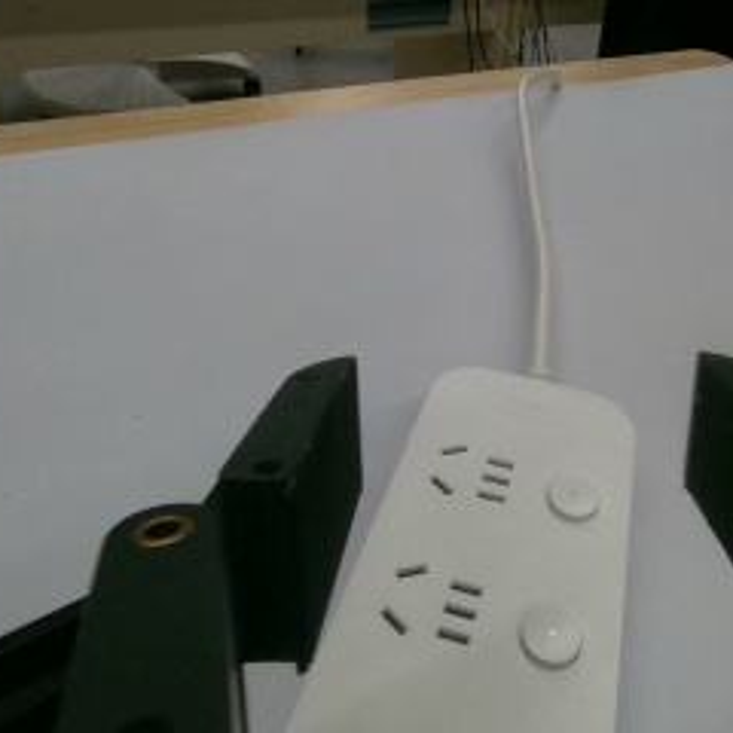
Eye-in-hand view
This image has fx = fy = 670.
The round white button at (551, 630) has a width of 1.4 centimetres.
